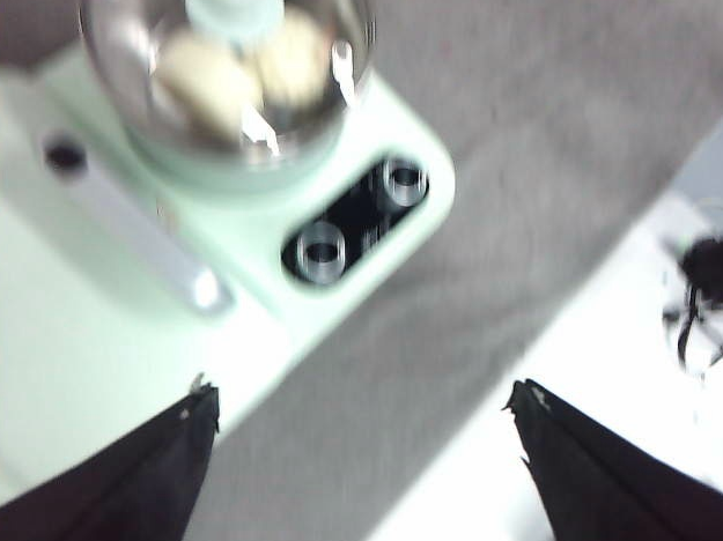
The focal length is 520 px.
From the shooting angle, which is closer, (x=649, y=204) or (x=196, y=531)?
(x=196, y=531)

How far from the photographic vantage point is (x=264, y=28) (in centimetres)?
27.3

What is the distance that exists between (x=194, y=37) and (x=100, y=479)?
0.270 meters

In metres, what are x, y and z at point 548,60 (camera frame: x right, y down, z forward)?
(0.181, -0.204, 0.510)

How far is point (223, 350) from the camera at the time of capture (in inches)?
12.34

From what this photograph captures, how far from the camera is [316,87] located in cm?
29.9

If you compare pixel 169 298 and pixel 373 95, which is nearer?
pixel 169 298

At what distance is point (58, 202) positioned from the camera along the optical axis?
1.007 feet

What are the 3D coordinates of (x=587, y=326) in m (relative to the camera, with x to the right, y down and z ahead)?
(0.205, 0.051, 0.476)

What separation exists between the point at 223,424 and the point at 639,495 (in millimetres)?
273

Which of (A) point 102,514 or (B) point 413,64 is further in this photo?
(B) point 413,64

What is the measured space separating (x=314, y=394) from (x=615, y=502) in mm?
348

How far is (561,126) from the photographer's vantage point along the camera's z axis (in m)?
0.502

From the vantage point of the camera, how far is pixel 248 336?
31.8 cm

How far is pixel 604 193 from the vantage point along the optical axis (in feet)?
1.645

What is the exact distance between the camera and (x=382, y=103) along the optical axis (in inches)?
15.74

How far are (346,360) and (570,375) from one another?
0.203m

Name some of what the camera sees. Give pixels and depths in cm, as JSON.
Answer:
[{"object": "steamer", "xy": [227, 98], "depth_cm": 29.5}]
